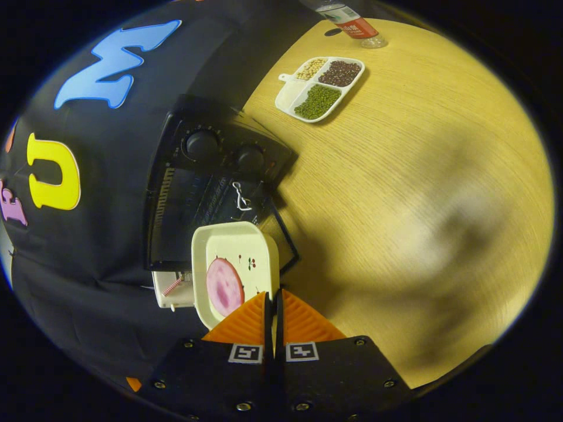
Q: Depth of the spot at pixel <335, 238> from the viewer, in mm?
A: 196
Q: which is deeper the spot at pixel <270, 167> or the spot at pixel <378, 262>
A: spot at pixel <270, 167>
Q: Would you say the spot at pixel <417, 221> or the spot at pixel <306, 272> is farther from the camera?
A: spot at pixel <306, 272>
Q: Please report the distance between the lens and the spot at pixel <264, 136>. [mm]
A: 192
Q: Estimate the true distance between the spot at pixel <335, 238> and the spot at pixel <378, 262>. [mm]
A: 57
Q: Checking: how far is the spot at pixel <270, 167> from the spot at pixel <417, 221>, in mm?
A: 179
